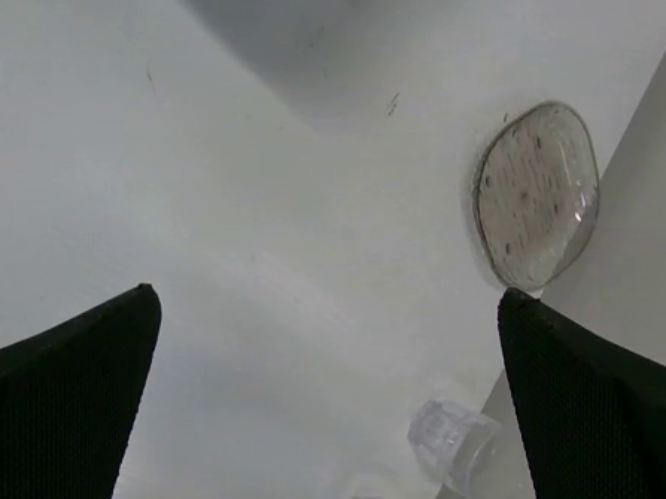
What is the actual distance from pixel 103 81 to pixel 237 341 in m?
0.164

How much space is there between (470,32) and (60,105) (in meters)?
0.276

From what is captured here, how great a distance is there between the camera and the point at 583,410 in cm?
9.4

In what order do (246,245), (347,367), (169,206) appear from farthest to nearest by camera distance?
(347,367), (246,245), (169,206)

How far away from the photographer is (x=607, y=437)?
86 millimetres

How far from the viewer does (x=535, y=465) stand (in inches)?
4.67

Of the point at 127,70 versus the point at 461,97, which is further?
the point at 461,97

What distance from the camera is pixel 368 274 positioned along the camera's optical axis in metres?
0.399

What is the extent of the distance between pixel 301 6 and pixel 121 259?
17.6 centimetres

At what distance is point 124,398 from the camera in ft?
0.422

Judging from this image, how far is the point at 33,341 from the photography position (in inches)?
4.16

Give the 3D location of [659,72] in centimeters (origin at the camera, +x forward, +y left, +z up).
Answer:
(56.8, -32.9, 17.9)

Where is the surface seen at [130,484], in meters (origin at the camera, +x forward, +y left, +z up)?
(0.337, 0.114, -0.133)

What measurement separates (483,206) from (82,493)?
0.381 meters

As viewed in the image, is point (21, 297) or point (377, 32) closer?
point (21, 297)

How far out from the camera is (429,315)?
0.436m

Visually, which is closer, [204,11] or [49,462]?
[49,462]

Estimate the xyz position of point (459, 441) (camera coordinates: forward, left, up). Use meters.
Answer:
(0.474, -0.102, -0.154)

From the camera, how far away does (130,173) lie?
30.4 cm

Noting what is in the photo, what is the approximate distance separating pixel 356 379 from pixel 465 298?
0.360 feet

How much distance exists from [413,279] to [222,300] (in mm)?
144

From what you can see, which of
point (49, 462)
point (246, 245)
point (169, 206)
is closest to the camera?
point (49, 462)

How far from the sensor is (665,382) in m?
0.085
